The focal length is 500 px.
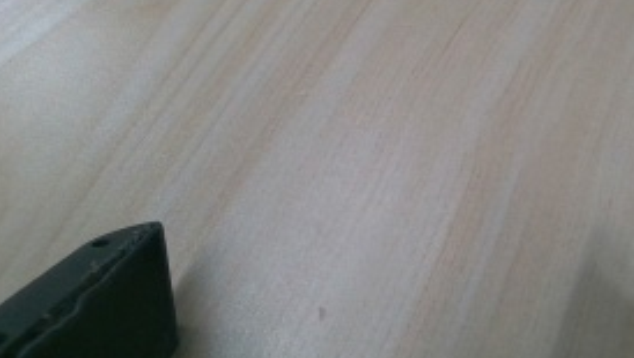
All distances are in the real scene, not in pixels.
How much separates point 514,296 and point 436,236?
2.0cm

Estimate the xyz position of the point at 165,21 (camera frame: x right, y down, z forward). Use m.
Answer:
(-0.040, -0.042, 0.139)

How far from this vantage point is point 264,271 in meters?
0.103

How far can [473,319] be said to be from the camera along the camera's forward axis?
0.309 feet

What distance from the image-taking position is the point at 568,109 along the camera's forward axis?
0.382 feet

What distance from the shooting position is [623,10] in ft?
0.430

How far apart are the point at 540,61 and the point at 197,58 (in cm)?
8.7

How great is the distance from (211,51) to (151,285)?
0.072 meters

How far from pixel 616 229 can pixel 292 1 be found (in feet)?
0.327

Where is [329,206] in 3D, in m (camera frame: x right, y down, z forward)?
(0.003, 0.006, 0.109)

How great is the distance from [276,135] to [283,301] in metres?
0.040

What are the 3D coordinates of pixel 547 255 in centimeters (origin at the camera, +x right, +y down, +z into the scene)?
(4.8, 1.6, 9.9)

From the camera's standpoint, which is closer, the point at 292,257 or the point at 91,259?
the point at 91,259

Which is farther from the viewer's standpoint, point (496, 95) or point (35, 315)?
point (496, 95)

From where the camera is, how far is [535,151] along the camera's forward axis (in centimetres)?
11.2

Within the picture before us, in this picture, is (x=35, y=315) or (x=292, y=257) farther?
(x=292, y=257)

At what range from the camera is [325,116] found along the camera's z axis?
0.121 m

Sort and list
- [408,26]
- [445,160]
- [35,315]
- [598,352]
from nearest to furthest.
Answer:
[35,315] < [598,352] < [445,160] < [408,26]

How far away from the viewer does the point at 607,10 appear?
13.1 cm

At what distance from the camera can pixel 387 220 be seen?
0.349ft

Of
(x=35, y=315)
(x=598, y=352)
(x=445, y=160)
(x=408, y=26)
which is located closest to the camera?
(x=35, y=315)

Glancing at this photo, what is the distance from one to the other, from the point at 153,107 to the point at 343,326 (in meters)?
0.070

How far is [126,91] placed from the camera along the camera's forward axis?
12.9 cm
